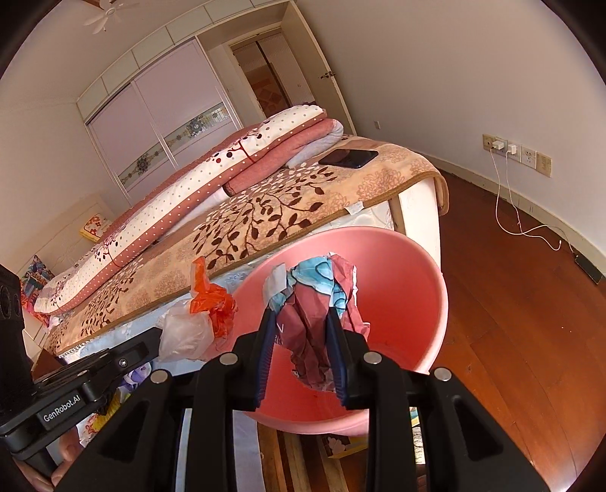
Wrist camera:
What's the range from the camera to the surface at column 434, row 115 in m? 1.066
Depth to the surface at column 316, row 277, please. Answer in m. 0.121
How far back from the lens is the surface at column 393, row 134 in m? 1.702
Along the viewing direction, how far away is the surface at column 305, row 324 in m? 0.115
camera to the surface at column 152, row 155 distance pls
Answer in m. 2.148
